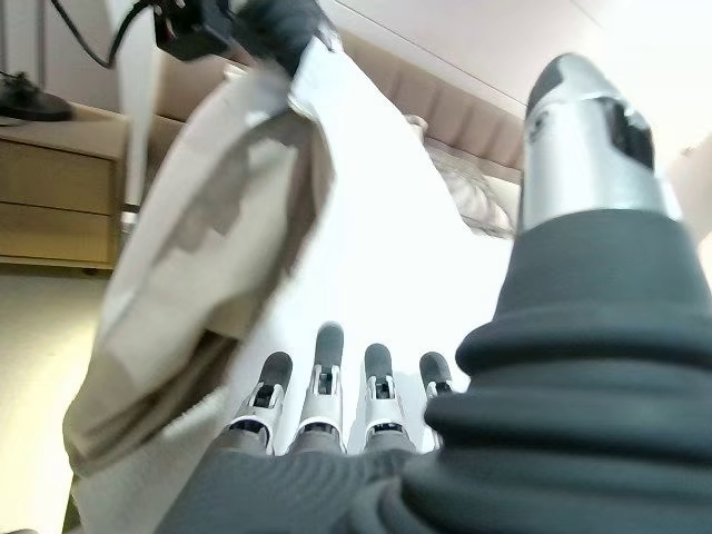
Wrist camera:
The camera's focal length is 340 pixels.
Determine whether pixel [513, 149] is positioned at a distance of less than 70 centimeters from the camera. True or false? False.
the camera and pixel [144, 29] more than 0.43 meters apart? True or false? True.
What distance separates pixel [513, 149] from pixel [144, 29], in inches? 55.9 inches.
